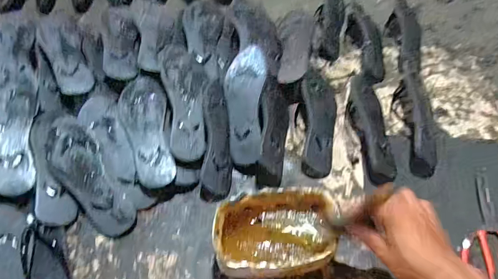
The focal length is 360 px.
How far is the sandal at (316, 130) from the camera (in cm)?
72.4
